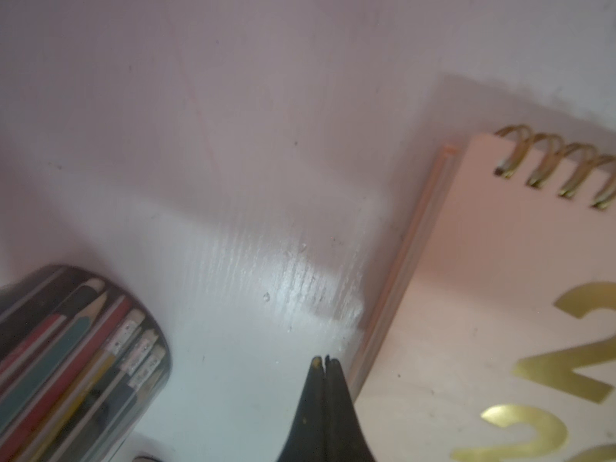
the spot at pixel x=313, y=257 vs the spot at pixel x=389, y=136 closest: the spot at pixel x=389, y=136
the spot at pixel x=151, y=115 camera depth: 90 mm
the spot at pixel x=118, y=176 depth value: 102 mm
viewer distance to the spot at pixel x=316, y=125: 78 mm
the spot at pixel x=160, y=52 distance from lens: 81 mm
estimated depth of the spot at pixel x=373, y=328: 96 mm
